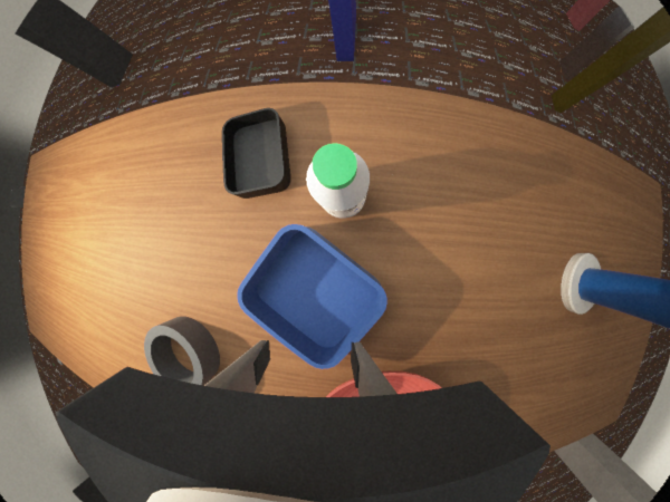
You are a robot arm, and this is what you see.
Q1. What's the spatial distance between pixel (377, 29) and pixel (533, 360) in centimetres?
A1. roughly 174.7cm

Q2. The bottle at (336, 175) closer than the tray at (310, 296)? Reply YES or NO.
A2. YES

Q3. Find the distance between the bottle at (336, 175) and the tray at (310, 296). I need it in centimetres.
A3. roughly 16.5cm

